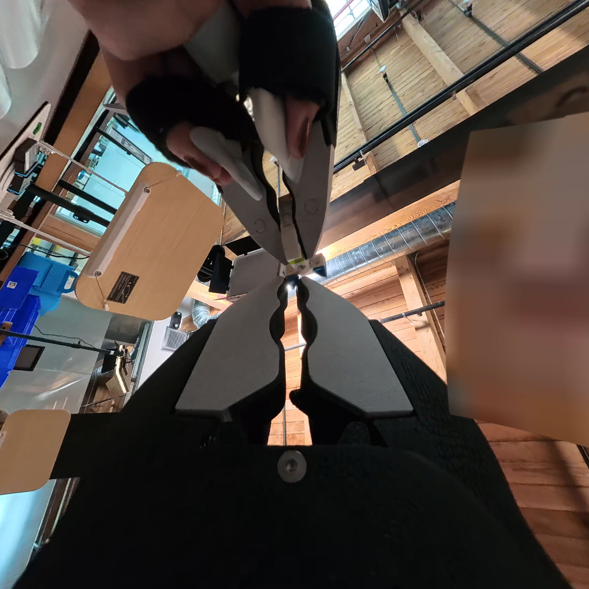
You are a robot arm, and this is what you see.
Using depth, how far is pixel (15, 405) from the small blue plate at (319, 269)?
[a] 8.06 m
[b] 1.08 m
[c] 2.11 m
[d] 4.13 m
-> d
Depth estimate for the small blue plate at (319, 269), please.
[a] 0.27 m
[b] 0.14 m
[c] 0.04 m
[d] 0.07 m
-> b
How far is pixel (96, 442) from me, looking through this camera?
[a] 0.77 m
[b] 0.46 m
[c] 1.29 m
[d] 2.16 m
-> c
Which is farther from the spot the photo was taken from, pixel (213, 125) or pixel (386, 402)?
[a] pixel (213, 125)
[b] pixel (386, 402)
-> a
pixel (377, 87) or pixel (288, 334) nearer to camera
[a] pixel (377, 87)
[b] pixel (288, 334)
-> b
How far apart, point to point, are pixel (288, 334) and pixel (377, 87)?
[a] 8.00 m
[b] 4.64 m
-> b
